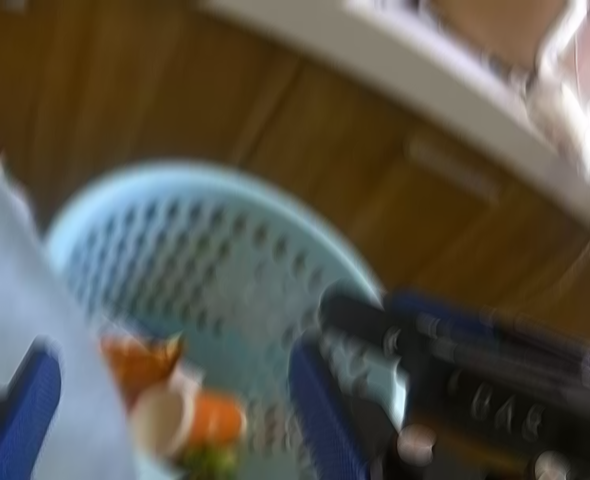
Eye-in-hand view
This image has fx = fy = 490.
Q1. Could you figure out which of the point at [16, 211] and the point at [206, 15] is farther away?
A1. The point at [206, 15].

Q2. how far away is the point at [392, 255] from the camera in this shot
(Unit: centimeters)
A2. 58.6 centimeters.

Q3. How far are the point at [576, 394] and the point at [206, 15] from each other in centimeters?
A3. 34.8 centimeters.

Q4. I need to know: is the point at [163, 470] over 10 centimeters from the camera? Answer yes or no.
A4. Yes.

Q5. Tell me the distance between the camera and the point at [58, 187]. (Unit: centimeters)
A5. 44.4 centimeters.

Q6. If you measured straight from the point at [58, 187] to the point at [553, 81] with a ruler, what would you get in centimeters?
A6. 58.4 centimeters.

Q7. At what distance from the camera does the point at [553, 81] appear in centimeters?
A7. 52.3 centimeters.

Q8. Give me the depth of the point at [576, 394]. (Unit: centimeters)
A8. 11.0 centimeters.

